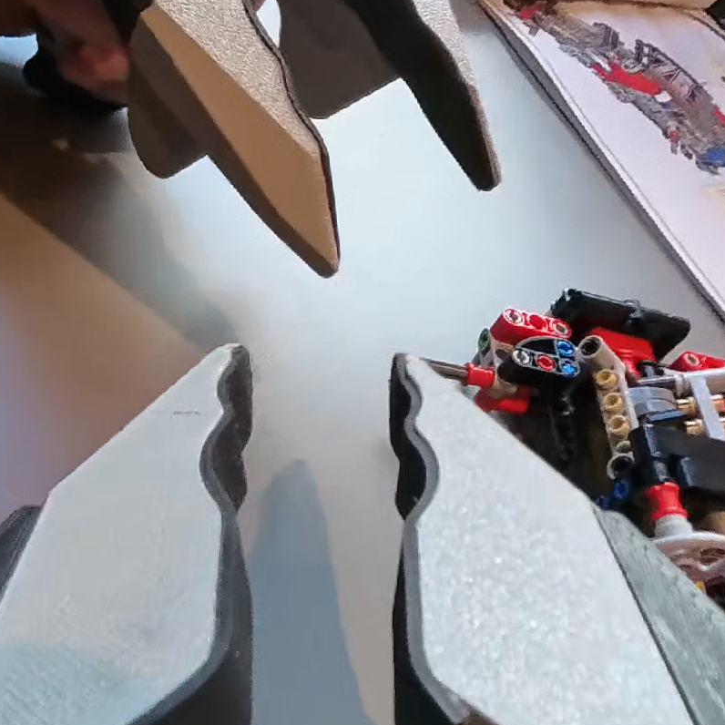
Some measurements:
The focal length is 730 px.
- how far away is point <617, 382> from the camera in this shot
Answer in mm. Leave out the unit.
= 211
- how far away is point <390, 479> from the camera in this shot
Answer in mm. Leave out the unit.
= 208
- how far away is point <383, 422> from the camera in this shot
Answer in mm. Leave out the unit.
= 221
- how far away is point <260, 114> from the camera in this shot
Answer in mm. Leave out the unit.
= 158
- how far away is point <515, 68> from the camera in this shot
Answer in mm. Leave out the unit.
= 396
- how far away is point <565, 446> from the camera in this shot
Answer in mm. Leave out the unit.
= 213
